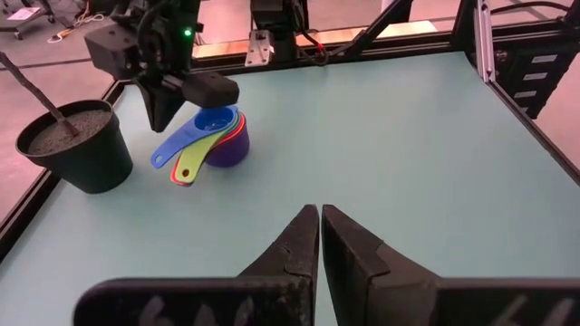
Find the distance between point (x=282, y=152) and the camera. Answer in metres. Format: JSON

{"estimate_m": 0.449}

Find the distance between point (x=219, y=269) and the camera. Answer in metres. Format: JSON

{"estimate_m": 0.330}

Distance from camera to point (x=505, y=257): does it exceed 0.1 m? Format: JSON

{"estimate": true}

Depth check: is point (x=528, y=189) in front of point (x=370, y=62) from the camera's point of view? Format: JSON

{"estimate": true}

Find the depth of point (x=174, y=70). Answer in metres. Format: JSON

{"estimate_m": 0.330}

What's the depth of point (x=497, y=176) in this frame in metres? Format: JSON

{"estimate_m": 0.380}

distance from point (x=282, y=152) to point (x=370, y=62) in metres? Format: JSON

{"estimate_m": 0.303}

